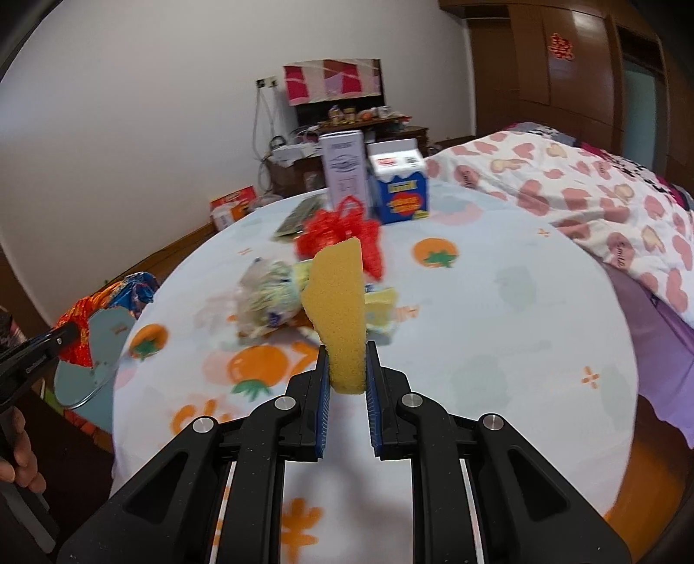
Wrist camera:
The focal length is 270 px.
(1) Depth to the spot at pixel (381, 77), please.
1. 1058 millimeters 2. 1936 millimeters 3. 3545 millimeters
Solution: 2
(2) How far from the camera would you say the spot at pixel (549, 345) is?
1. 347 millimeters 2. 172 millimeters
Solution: 2
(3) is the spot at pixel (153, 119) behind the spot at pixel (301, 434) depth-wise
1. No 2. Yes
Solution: 2
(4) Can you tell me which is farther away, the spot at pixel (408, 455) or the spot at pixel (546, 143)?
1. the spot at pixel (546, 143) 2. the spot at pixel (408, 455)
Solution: 1
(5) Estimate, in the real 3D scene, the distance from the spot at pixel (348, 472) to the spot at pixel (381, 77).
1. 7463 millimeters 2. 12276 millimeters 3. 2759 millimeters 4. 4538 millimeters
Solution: 3
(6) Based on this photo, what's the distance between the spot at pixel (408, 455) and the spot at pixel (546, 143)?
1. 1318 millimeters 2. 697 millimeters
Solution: 1
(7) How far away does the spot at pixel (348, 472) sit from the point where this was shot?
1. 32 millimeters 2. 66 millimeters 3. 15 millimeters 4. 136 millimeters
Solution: 4
